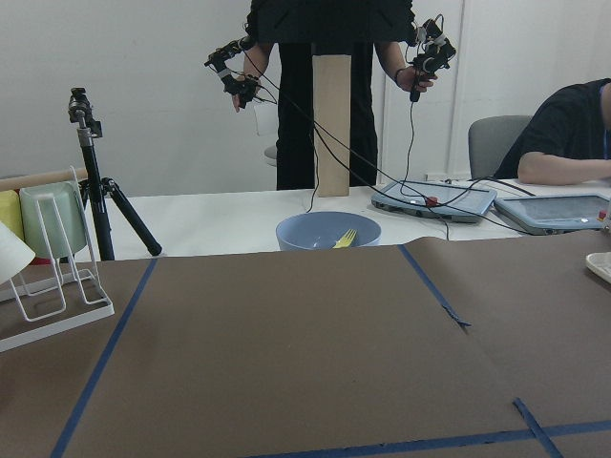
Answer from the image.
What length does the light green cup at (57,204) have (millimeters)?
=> 89 mm.
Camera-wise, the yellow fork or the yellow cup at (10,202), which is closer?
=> The yellow cup.
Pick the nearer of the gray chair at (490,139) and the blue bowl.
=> The blue bowl.
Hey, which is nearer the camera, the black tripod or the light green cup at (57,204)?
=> The light green cup.
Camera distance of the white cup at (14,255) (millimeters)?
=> 468 mm.
